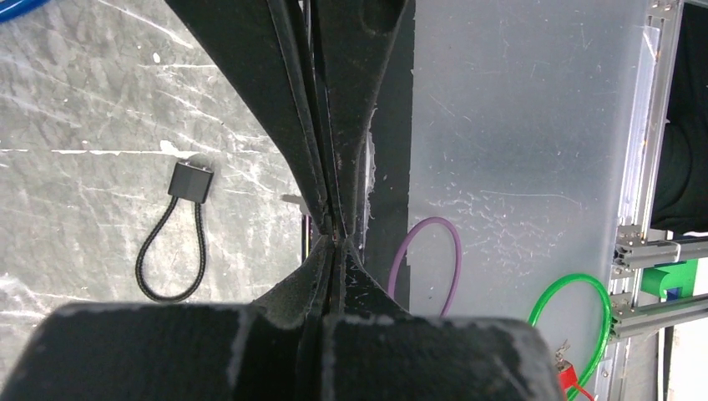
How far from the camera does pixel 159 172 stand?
33.7 cm

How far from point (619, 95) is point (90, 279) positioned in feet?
2.339

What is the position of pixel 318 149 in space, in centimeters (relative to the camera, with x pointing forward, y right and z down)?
(9.4, -0.9, -1.4)

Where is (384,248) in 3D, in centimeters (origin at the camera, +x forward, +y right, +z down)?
(42.7, 3.7, 5.4)

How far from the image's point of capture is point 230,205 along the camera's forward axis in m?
0.364

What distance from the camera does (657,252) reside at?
586 millimetres

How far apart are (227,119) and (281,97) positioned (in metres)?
0.299

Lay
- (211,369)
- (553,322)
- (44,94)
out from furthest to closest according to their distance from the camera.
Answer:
1. (553,322)
2. (44,94)
3. (211,369)

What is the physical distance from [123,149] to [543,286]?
56.1cm

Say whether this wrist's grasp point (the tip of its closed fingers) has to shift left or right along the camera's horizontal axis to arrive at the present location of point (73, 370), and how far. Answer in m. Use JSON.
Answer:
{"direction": "left", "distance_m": 0.018}

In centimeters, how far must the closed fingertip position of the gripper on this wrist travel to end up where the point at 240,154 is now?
24.5

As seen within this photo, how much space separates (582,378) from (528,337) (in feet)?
2.355

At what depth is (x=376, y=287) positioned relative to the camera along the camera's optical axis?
9.2cm

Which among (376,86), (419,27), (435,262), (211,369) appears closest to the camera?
(211,369)

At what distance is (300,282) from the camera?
94 millimetres

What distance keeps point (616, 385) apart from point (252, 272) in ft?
2.235

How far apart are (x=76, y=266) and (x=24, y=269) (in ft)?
0.123

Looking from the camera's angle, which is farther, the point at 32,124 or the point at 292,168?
the point at 32,124

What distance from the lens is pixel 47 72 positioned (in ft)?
0.974

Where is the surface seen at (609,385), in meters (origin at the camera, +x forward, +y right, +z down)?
(0.630, 0.454, 0.323)

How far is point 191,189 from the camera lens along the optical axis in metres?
0.332

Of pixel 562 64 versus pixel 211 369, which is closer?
pixel 211 369

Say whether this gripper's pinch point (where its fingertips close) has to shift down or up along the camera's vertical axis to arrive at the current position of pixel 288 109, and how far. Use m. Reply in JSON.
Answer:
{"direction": "up", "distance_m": 0.038}

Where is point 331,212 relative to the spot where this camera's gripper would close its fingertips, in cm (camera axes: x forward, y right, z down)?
(-3.5, -0.1, -1.4)

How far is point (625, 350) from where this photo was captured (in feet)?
2.059

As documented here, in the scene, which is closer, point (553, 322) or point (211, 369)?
point (211, 369)

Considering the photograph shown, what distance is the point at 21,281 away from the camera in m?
0.312
